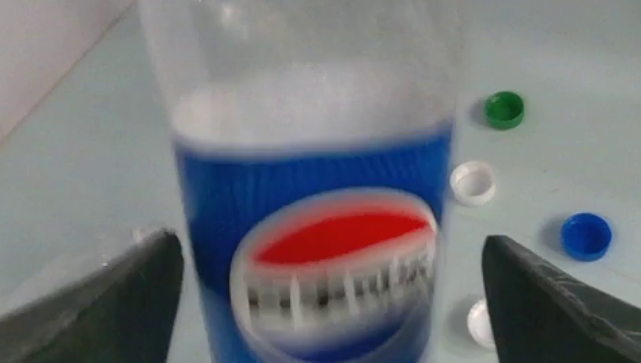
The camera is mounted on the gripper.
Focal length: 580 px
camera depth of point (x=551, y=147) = 0.416 metres
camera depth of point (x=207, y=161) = 0.119 metres
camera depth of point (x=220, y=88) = 0.116 metres
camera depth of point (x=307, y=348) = 0.139 metres
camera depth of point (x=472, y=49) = 0.491 metres
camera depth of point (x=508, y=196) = 0.405 metres
